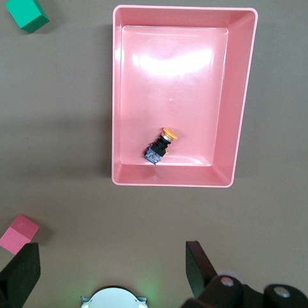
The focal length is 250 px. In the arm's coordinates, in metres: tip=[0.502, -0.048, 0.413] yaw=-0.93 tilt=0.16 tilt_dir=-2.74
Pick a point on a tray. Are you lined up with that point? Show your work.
Tray: pixel (179, 176)
Where the gripper would land: (129, 131)
Offset right in the picture ≈ 0.108 m
Offset up in the picture ≈ -0.088 m
Picture right, in the arm's axes = (cos(yaw), sin(yaw)) = (cos(-0.93), sin(-0.93)) = (0.598, -0.802)
Picture up, in the arm's axes = (-sin(yaw), cos(yaw)) = (0.802, 0.598)
Move = offset right · picture right + offset up · picture up = 0.108 · (0.598, -0.802) + (-0.088) · (0.802, 0.598) = (-0.006, -0.139) m
Target = tip + move = (0.502, -0.048) + (-0.006, -0.139) = (0.496, -0.187) m
Distance to move = √((-0.006)² + (-0.139)²) = 0.139 m
Lined up (within 0.02 m)? 0.139 ≥ 0.02, so no
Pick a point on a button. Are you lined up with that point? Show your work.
Button: pixel (159, 147)
Where the gripper would land: (129, 131)
Offset right in the picture ≈ 0.066 m
Offset up in the picture ≈ -0.030 m
Picture right, in the arm's axes = (cos(yaw), sin(yaw)) = (cos(-0.93), sin(-0.93)) = (0.598, -0.802)
Picture up, in the arm's axes = (-sin(yaw), cos(yaw)) = (0.802, 0.598)
Move = offset right · picture right + offset up · picture up = 0.066 · (0.598, -0.802) + (-0.030) · (0.802, 0.598) = (0.015, -0.071) m
Target = tip + move = (0.502, -0.048) + (0.015, -0.071) = (0.517, -0.119) m
Distance to move = √(0.015² + (-0.071)²) = 0.073 m
Lined up (within 0.02 m)? 0.073 ≥ 0.02, so no
